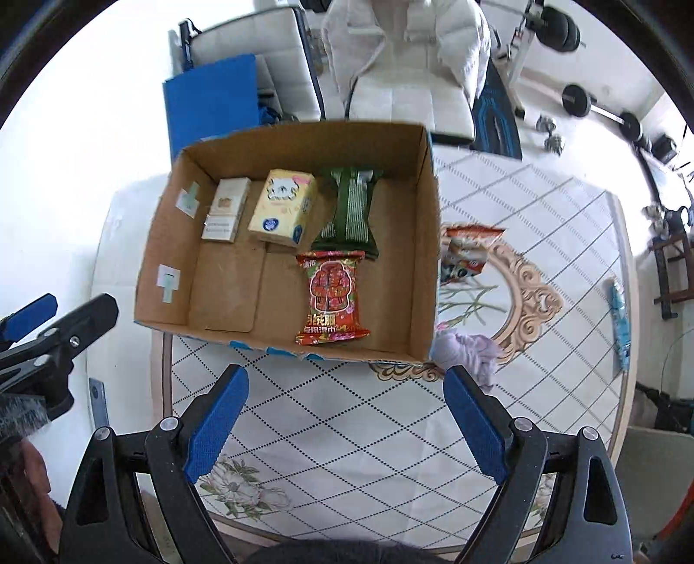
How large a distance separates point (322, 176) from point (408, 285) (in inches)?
7.59

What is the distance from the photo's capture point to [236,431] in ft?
1.047

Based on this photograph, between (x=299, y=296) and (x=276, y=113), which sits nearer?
(x=299, y=296)

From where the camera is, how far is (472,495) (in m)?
0.267

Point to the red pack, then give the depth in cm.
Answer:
(332, 297), 29.4 cm

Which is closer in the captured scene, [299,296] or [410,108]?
[299,296]

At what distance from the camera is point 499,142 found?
96.2 centimetres

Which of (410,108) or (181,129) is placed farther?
(410,108)

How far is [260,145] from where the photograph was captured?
29.2cm

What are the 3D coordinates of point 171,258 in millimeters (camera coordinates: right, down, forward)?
(-239, -48, 306)

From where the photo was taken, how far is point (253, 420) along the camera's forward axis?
31.9 centimetres

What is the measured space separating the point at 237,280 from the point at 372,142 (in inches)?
9.86

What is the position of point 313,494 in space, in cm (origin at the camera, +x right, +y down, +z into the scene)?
(-4.6, 28.0, 29.2)

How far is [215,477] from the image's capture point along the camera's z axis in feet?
1.012

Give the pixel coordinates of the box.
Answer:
(427,243)

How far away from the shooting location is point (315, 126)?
0.257 m

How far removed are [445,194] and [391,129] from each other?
13.0 cm

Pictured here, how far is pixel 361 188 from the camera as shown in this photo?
0.294 m

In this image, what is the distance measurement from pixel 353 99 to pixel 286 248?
2.345 feet
